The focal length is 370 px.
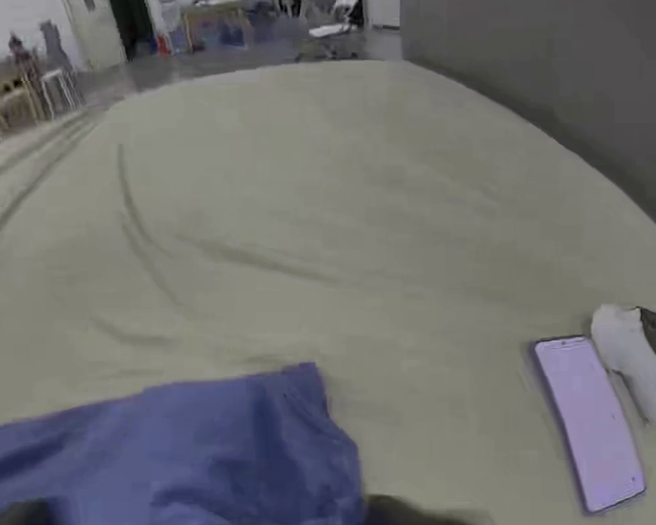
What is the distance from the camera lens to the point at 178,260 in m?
0.410

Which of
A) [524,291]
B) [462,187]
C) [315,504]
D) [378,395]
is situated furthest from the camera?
[462,187]

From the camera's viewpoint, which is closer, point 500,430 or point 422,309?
point 500,430

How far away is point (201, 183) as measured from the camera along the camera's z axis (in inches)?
21.63

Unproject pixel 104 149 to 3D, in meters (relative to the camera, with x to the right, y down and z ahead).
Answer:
(-0.477, -0.277, 0.718)

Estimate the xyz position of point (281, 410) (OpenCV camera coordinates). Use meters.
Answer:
(-0.031, 0.109, 0.261)

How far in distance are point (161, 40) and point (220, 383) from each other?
698.1cm

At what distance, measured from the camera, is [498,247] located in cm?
43.8

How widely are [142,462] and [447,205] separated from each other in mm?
465

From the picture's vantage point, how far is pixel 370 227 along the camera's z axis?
1.494 ft

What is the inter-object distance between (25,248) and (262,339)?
1.419ft

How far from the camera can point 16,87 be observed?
10.768 ft

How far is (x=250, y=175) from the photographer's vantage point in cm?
56.4

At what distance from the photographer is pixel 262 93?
952mm

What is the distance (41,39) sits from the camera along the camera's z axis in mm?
4580

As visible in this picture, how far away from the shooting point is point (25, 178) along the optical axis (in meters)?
0.660

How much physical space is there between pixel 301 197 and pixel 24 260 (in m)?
0.417

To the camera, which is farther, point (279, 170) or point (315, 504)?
point (279, 170)

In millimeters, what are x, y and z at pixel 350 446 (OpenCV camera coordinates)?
(22, 129, 249)

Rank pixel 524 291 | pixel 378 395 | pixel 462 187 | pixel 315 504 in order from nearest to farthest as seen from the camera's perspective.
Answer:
pixel 315 504 < pixel 378 395 < pixel 524 291 < pixel 462 187

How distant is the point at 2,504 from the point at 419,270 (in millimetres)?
460

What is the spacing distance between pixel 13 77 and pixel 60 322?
4.986m

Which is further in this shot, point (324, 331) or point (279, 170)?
point (279, 170)
